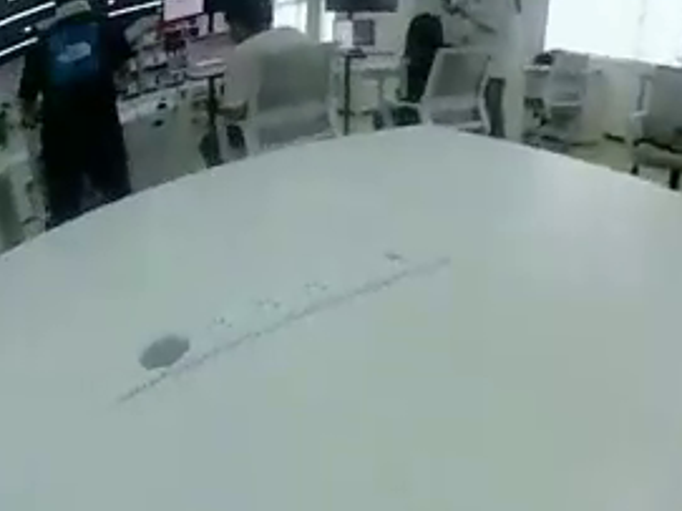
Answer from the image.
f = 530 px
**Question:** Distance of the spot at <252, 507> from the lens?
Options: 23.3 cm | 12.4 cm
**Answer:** 23.3 cm

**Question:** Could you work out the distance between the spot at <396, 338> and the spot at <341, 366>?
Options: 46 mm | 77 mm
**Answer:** 46 mm

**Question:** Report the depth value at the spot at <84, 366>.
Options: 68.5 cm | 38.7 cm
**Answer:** 38.7 cm

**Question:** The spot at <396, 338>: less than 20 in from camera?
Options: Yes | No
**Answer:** Yes

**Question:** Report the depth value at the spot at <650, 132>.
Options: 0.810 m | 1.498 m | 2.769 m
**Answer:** 2.769 m

